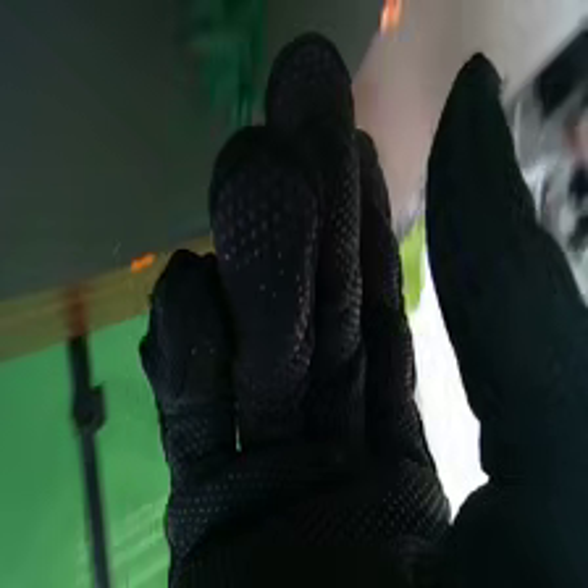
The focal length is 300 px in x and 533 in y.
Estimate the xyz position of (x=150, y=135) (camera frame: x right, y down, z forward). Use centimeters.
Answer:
(-9.7, -5.8, 19.5)

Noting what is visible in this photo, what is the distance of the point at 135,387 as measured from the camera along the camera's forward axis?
42.40 inches

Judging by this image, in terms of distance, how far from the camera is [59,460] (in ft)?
3.230

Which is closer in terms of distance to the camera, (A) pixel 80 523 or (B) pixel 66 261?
(B) pixel 66 261

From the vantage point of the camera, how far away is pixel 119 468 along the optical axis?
101.8cm

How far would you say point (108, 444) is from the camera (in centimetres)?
101.8

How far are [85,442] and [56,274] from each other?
15.0 cm

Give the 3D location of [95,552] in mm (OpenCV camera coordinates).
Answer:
(-240, 175, 350)

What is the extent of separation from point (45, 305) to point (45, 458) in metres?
0.934

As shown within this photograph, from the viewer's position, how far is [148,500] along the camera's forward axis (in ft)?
3.414

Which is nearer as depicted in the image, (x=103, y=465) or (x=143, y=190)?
(x=143, y=190)

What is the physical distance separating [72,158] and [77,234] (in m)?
0.069

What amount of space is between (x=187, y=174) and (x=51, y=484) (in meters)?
1.111

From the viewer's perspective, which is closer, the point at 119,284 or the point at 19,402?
the point at 119,284

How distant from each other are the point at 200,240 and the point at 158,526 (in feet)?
3.134

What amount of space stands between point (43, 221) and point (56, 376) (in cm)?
104.2

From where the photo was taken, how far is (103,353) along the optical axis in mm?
1061

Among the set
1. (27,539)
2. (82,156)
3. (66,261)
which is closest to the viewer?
(82,156)

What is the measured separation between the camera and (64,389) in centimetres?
101.7

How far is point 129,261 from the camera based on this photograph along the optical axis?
29.5cm

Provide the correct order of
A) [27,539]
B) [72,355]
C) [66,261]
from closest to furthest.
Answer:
[66,261], [72,355], [27,539]

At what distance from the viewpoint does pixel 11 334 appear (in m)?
0.319

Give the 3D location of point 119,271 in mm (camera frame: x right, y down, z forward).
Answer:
(-182, -12, 302)
